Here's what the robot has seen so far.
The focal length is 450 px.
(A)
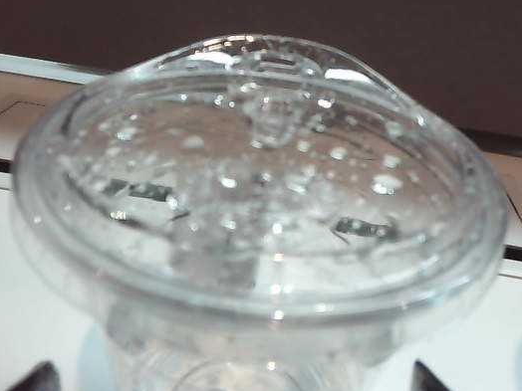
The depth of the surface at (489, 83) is 33.9 centimetres.
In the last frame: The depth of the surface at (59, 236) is 24.2 centimetres.
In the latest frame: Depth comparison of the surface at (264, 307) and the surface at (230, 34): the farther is the surface at (230, 34).
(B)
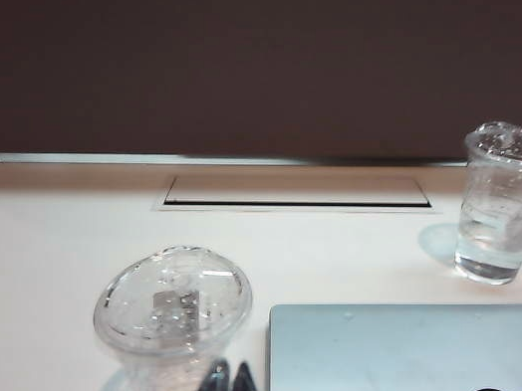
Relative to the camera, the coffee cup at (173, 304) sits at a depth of 27.3 centimetres.
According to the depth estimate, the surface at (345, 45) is 64.3 centimetres from the camera.
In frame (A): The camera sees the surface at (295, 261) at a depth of 24.2 centimetres.
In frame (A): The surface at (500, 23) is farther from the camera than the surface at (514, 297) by 7.6 centimetres.
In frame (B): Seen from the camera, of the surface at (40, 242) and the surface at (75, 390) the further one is the surface at (40, 242).
